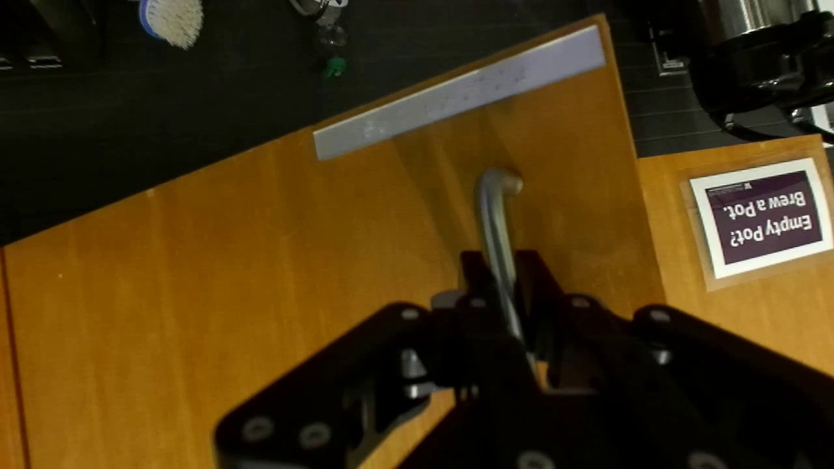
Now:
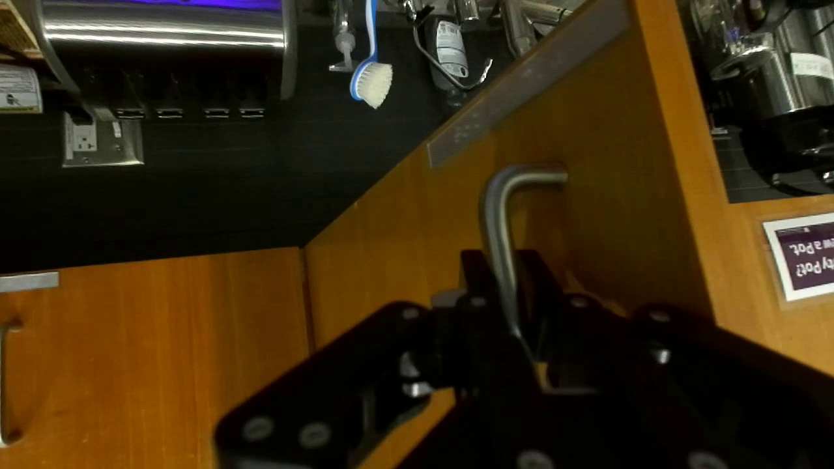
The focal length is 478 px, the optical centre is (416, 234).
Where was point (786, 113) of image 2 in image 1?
[740, 36]
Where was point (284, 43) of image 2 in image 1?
out of view
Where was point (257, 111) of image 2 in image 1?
[52, 59]
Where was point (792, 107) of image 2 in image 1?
[748, 27]
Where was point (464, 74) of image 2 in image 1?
[340, 3]
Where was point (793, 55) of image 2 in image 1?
out of view
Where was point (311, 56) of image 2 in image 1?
out of view
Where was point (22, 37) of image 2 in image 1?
out of view
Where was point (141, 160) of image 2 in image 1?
out of view
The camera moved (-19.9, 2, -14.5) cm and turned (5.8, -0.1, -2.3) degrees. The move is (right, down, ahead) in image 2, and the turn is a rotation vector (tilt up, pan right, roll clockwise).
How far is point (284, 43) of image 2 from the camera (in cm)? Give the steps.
Match in image 1: out of view, so can't triangulate
Depth ~ 61.9 cm
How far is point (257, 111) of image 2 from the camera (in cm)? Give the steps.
Match in image 1: (52, 59)
Lens distortion: small
Corrected for the turn = (52, 59) rotated by (-5.8, 0.1, 2.3) degrees = (71, 98)
Parallax in x = 71 - 257 = -186 px
Pixels from centre = 71 - 416 = -345 px
Depth = (focal length * move right - pixels from centre * move ahead) / parallax = (478 * (-19.9) - (-345) * (-14.5)) / (-186) = (-9512.2 - 5002.5) / (-186) = -14514.7 / (-186) = 78.0 cm
